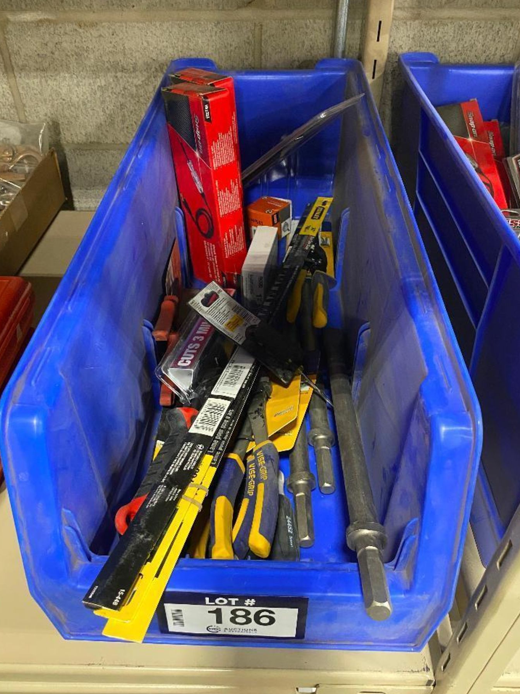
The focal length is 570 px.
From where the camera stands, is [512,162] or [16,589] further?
[512,162]

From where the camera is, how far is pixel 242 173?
0.85 meters

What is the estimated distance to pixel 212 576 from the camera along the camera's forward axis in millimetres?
376

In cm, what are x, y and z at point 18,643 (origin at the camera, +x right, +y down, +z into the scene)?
(-19, 23, 44)

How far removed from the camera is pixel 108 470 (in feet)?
1.53

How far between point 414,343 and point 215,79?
0.46m

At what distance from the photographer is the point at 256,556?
0.44 m

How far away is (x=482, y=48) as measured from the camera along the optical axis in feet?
2.92

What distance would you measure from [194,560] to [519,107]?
0.81m

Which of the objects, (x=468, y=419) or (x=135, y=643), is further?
(x=135, y=643)

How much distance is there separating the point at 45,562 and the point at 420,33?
896 mm

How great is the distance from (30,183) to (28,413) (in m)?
0.64

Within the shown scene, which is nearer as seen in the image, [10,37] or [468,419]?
[468,419]

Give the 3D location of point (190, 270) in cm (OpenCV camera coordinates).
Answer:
(-10, -11, 81)

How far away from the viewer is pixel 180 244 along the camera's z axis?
2.54ft

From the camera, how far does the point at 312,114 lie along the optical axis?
34.9 inches

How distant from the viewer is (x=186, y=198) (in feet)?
2.46

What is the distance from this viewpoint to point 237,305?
64 centimetres

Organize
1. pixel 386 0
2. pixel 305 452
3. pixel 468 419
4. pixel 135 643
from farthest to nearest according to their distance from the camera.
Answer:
pixel 386 0 → pixel 305 452 → pixel 135 643 → pixel 468 419

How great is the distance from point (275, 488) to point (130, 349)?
0.61 feet

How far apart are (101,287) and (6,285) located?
24 centimetres

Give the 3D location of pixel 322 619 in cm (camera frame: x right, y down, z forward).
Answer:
(4, 19, 39)

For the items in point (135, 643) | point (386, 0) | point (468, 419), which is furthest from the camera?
point (386, 0)
